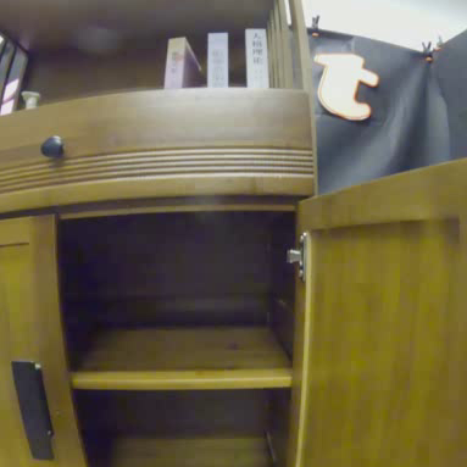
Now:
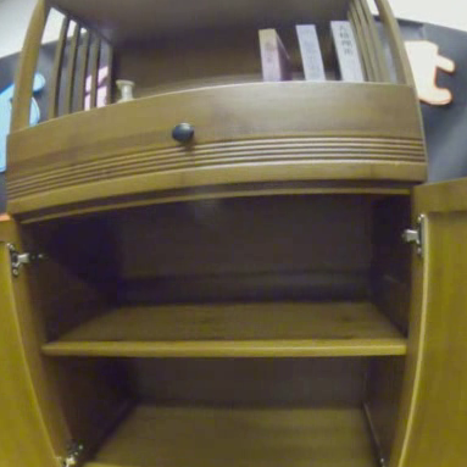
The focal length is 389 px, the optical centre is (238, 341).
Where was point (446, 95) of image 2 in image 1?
[365, 110]
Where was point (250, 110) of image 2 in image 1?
[129, 120]
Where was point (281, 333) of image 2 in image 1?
[159, 361]
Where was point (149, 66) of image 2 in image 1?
[60, 77]
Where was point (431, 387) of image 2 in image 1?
[316, 419]
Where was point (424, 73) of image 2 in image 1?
[344, 87]
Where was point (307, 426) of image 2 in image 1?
[205, 454]
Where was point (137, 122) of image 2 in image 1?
[17, 135]
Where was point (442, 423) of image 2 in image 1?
[330, 459]
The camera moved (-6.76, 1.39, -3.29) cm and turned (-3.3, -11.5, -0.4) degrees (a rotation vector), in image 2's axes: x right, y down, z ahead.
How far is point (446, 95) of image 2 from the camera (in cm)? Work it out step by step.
Same point in image 1: (365, 110)
Lens distortion: too large to triangulate
Depth ≈ 82.5 cm
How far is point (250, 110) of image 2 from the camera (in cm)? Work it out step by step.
Same point in image 1: (129, 120)
Lens distortion: too large to triangulate
Depth ≈ 41.2 cm
